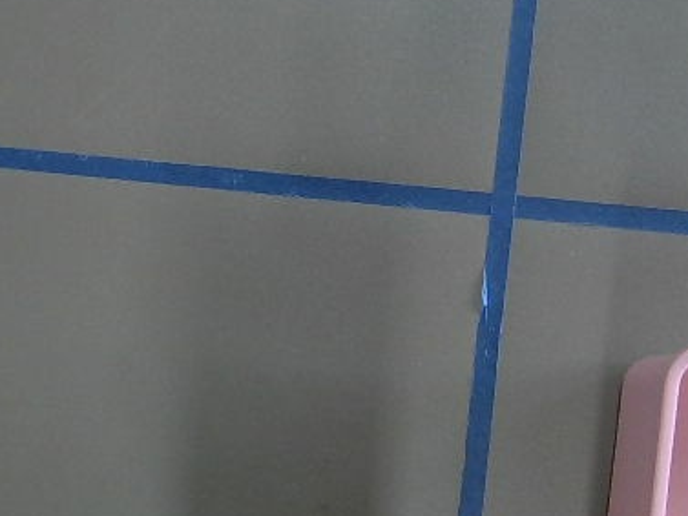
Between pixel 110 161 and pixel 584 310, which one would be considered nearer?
pixel 584 310

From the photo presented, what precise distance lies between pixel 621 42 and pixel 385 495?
220 millimetres

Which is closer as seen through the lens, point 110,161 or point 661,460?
point 661,460

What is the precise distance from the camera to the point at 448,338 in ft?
1.20

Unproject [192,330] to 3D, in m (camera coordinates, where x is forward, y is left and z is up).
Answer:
(0.379, 0.068, -0.033)

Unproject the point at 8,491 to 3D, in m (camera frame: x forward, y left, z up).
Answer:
(0.383, 0.152, -0.106)

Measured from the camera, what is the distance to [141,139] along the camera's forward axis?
1.271ft

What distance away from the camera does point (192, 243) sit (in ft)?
1.25

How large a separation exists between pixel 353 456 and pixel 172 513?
8.5 cm

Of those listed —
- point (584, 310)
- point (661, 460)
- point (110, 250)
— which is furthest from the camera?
point (110, 250)

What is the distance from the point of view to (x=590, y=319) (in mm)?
360

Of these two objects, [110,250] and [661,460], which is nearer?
[661,460]

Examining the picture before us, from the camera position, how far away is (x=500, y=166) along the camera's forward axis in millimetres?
368

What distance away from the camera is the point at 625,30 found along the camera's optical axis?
36.5 cm

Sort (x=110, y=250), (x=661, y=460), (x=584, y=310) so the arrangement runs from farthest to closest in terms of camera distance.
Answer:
(x=110, y=250) > (x=584, y=310) > (x=661, y=460)

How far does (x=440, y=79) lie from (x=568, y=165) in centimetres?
6.7

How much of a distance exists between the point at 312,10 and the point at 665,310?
0.665 feet

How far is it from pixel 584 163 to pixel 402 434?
0.14 meters

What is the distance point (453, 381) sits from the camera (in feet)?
1.20

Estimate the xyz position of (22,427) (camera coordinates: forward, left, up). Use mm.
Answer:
(385, 146, -77)

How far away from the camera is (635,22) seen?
1.196ft

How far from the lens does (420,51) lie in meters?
0.38

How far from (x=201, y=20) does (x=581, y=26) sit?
170 mm
